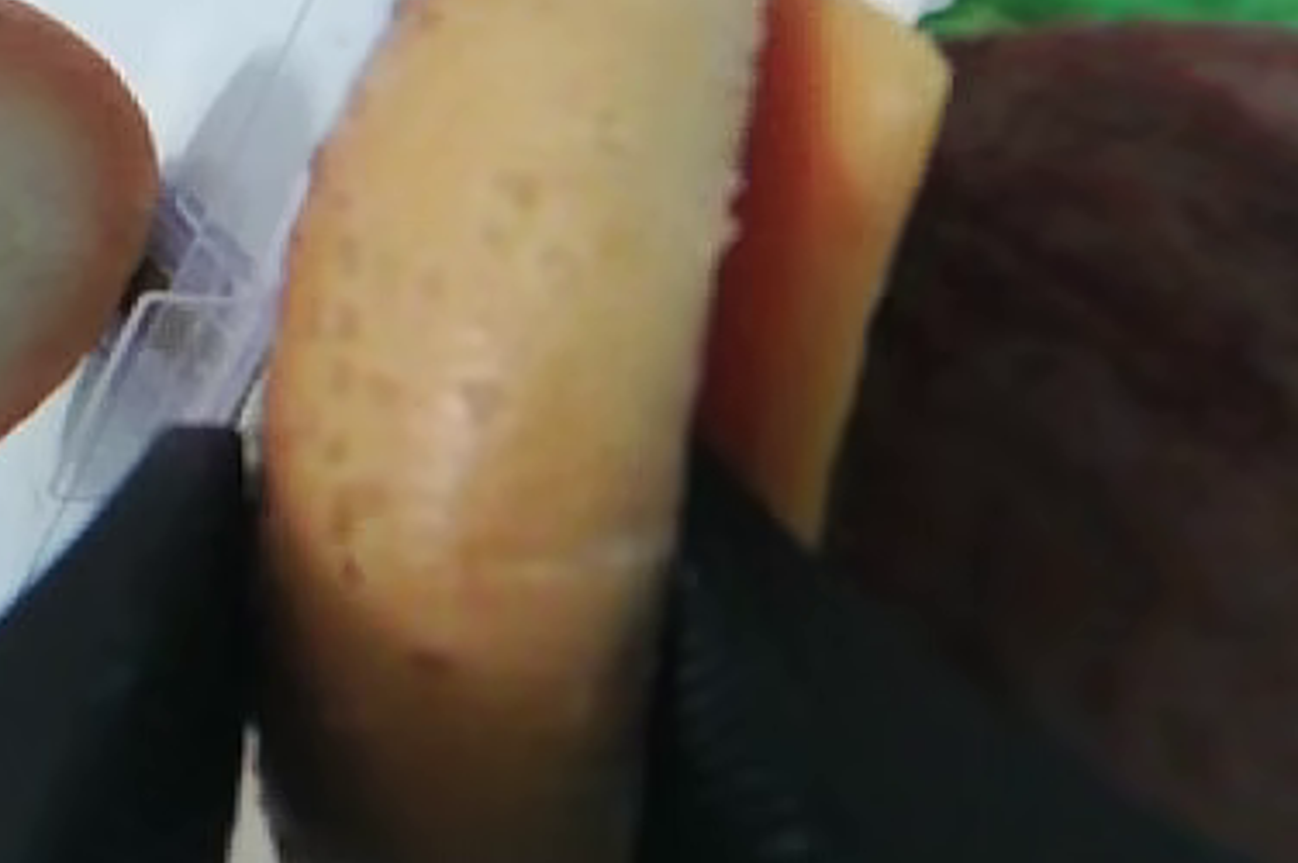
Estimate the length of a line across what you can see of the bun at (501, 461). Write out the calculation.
True size ≈ 2.5 cm
Edges: (263, 423), (682, 490)
Apparent size = √((682 - 263)² + (490 - 423)²) = 424 px
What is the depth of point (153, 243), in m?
0.308
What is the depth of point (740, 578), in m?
0.094
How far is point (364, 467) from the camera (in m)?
0.092
